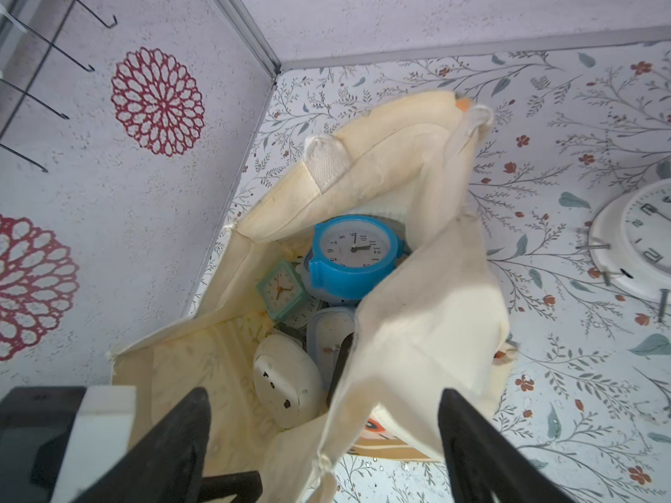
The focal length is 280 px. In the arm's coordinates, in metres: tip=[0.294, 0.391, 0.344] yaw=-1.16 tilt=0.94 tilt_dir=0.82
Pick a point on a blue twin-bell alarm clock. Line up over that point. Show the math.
Blue twin-bell alarm clock: at (357, 247)
Where the gripper would land: (445, 376)
Error right in the image ≈ -0.066 m
Error up in the image ≈ 0.134 m
Image right, in the arm's axes = (cos(yaw), sin(yaw)) = (cos(-1.16), sin(-1.16)) = (0.399, -0.917)
Image up, in the arm's axes = (-sin(yaw), cos(yaw)) = (0.917, 0.399)
Move = error right · image right + error up · image up = -0.066 · (0.399, -0.917) + 0.134 · (0.917, 0.399) = (0.097, 0.114) m
Target = tip + move = (0.294, 0.391) + (0.097, 0.114) = (0.391, 0.505) m
Distance to move = √(0.097² + 0.114²) = 0.150 m
Lined up before the move (within 0.02 m)? 0.150 ≥ 0.02, so no
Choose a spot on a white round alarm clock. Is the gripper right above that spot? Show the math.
White round alarm clock: at (636, 224)
Where the gripper would land: (445, 376)
Error right in the image ≈ 0.202 m
Error up in the image ≈ 0.137 m
Image right, in the arm's axes = (cos(yaw), sin(yaw)) = (cos(-1.16), sin(-1.16)) = (0.399, -0.917)
Image up, in the arm's axes = (-sin(yaw), cos(yaw)) = (0.917, 0.399)
Move = error right · image right + error up · image up = 0.202 · (0.399, -0.917) + 0.137 · (0.917, 0.399) = (0.206, -0.131) m
Target = tip + move = (0.294, 0.391) + (0.206, -0.131) = (0.500, 0.260) m
Distance to move = √(0.206² + (-0.131)²) = 0.244 m
Lined up (within 0.02 m)? 0.244 ≥ 0.02, so no
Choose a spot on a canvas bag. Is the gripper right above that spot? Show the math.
Canvas bag: at (393, 166)
Where the gripper would land: (445, 376)
Error right in the image ≈ 0.002 m
Error up in the image ≈ 0.169 m
Image right, in the arm's axes = (cos(yaw), sin(yaw)) = (cos(-1.16), sin(-1.16)) = (0.399, -0.917)
Image up, in the arm's axes = (-sin(yaw), cos(yaw)) = (0.917, 0.399)
Move = error right · image right + error up · image up = 0.002 · (0.399, -0.917) + 0.169 · (0.917, 0.399) = (0.156, 0.066) m
Target = tip + move = (0.294, 0.391) + (0.156, 0.066) = (0.450, 0.457) m
Distance to move = √(0.156² + 0.066²) = 0.169 m
Lined up (within 0.02 m)? 0.169 ≥ 0.02, so no
